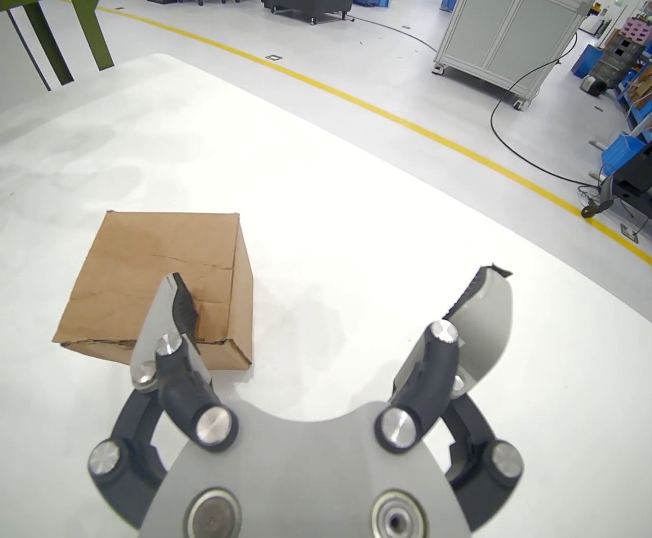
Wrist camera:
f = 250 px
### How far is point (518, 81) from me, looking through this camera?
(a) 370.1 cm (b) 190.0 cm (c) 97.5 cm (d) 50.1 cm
b

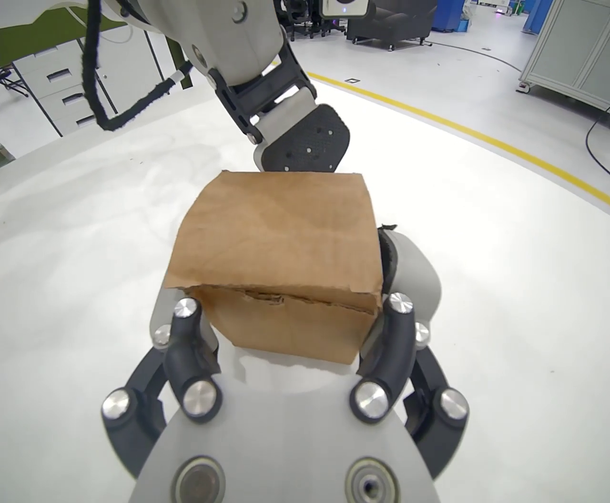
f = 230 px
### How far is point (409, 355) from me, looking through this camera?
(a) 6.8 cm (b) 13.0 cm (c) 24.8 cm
a

